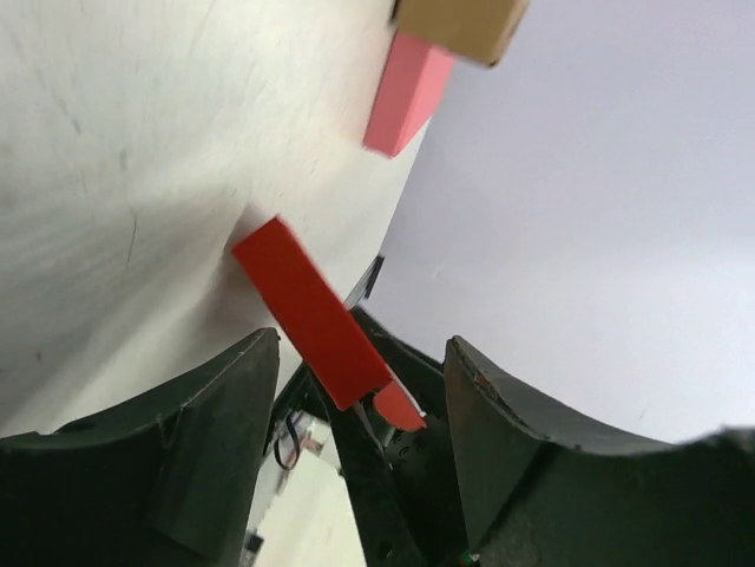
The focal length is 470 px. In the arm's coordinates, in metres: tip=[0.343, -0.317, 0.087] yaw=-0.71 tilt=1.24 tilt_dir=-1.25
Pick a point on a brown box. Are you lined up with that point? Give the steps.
Brown box: pixel (476, 30)
Where the gripper would land if it went straight down: (170, 262)
Error right in the image ~ 0.186 m
Error up in the image ~ -0.075 m (measured in the arm's xy plane; from this camera angle, the point appears above the landing spot)
Image right, in the arm's axes = (cos(yaw), sin(yaw)) = (cos(-0.71), sin(-0.71)) = (0.758, -0.652)
Image up, in the arm's axes = (-sin(yaw), cos(yaw)) = (0.652, 0.758)
Move = error right * image right + error up * image up = 0.186 * (0.758, -0.652) + (-0.075) * (0.652, 0.758) = (0.092, -0.178) m
Target = tip + move = (0.343, -0.317) + (0.092, -0.178) = (0.435, -0.495) m
Length of the move = sqrt(0.092**2 + (-0.178)**2) = 0.200 m
Lined up (within 0.02 m)? 0.200 >= 0.02, so no
